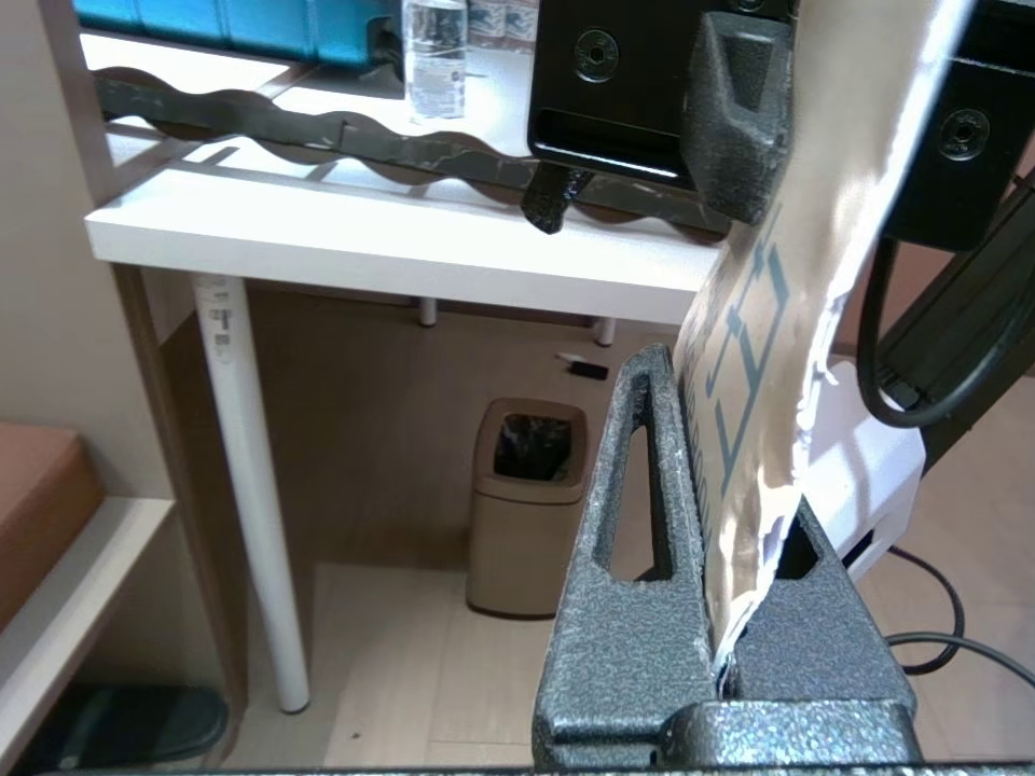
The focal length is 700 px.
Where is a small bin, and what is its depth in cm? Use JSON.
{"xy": [533, 432], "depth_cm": 112.5}
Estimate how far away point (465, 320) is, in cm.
182.0
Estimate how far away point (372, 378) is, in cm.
155.5
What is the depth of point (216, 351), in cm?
60.8
